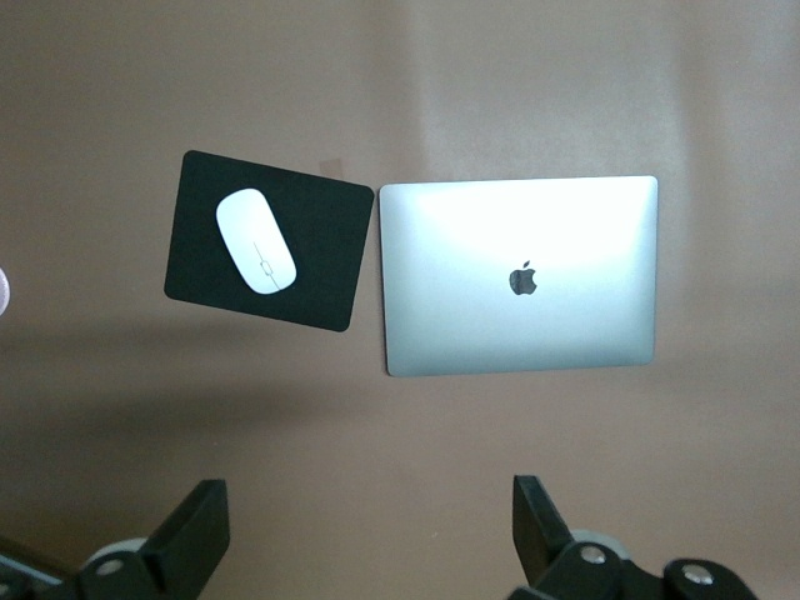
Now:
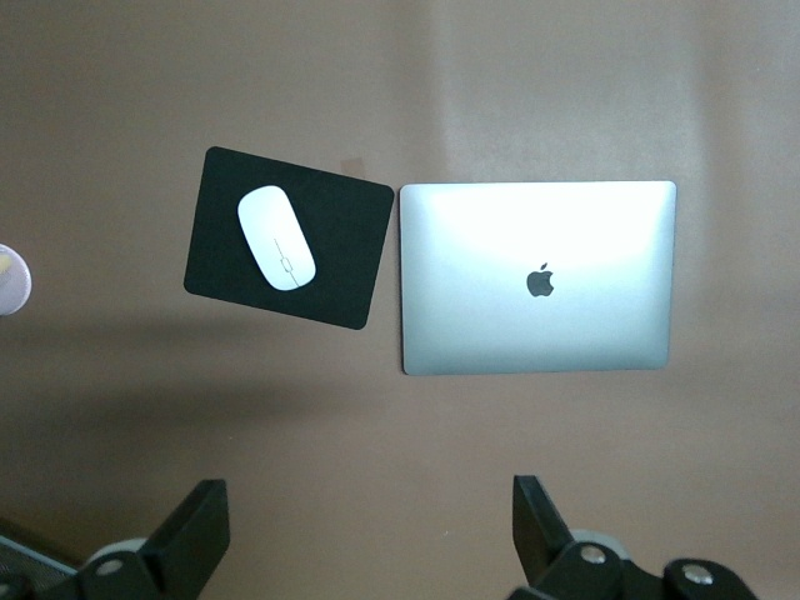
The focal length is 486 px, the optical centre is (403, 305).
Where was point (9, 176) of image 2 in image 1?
out of view
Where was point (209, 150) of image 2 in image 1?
[186, 154]
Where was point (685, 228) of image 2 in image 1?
[668, 222]
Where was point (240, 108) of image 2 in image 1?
[217, 111]
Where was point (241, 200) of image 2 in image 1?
[220, 204]
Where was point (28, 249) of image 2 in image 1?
[7, 257]
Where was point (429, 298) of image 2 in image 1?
[411, 298]
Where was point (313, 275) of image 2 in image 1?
[293, 278]
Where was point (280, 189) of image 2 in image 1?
[259, 192]
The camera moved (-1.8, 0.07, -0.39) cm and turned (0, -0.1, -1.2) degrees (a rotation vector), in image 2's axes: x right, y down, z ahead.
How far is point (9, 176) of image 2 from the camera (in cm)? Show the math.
In image 1: out of view, so can't triangulate
Depth by eye ≈ 51.4 cm
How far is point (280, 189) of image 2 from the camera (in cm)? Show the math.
In image 1: (259, 192)
Lens distortion: small
Corrected for the turn = (259, 192) rotated by (0, 0.1, 1.2) degrees = (262, 189)
Disparity in x = 262 − 280 = -18 px
Pixels from centre = 262 − 403 = -141 px
Depth = (focal length × move right − pixels from centre × move ahead) / disparity = (486 × (-1.8) − (-141) × (-0.39)) / (-18) = (-874.8 − 54.99) / (-18) = -929.79 / (-18) = 51.7 cm
